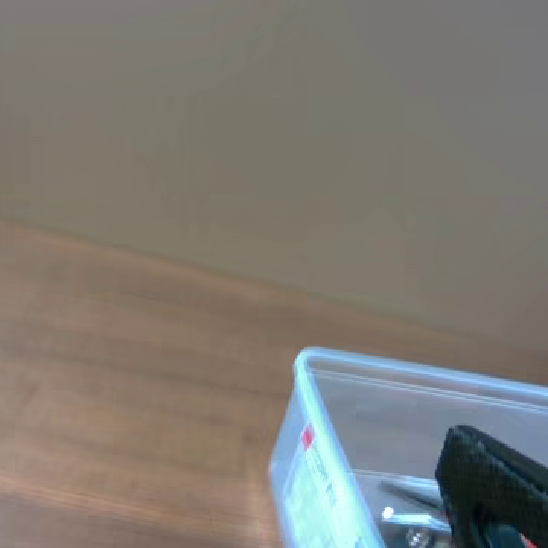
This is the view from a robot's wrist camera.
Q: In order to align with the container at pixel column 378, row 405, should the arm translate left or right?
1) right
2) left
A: 1
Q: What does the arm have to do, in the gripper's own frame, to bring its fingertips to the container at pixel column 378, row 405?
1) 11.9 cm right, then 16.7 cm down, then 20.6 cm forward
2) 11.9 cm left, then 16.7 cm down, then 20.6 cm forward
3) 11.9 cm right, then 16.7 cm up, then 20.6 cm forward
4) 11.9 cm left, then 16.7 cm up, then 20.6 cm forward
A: 1
